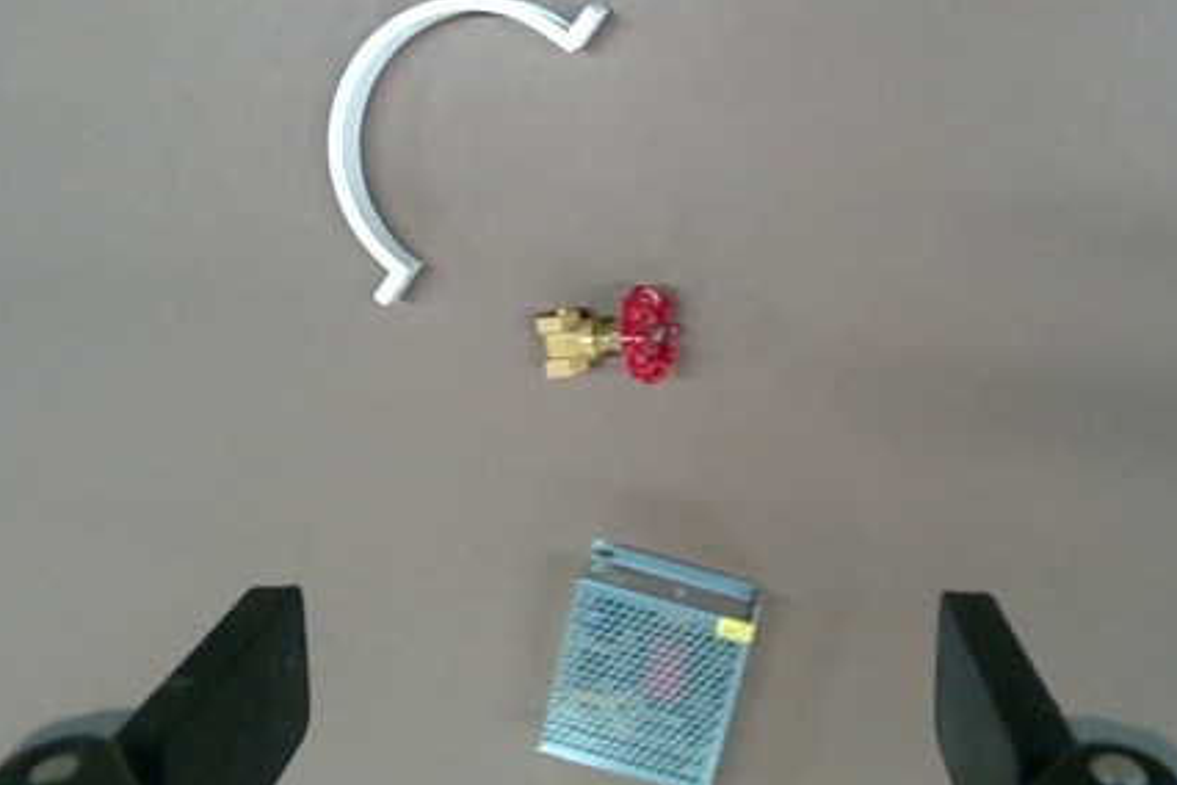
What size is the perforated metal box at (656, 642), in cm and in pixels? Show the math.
True size ≈ 12.3 cm
Endpoints: (620, 772), (679, 561)
Size in pixels = √((679 − 620)² + (772 − 561)²) = 219 px
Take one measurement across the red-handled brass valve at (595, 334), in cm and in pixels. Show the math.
True size ≈ 7.3 cm
Endpoints: (542, 334), (678, 334)
Size in pixels = 678 − 542 = 136 px
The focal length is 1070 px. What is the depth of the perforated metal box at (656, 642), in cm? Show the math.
Distance = focal length × true size ÷ size in pixels = 1070 × 12.3 ÷ 219 = 60.1 cm
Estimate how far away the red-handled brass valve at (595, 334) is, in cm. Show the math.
Distance = focal length × true size ÷ size in pixels = 1070 × 7.3 ÷ 136 = 57.4 cm
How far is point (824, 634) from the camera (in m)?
0.612
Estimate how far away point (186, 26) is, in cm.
59.4
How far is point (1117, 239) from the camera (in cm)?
56.0
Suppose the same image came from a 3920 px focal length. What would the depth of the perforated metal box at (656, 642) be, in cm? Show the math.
Distance = focal length × true size ÷ size in pixels = 3920 × 12.3 ÷ 219 = 220.2 cm
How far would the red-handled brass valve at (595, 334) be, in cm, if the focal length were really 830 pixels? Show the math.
Distance = focal length × true size ÷ size in pixels = 830 × 7.3 ÷ 136 = 44.6 cm
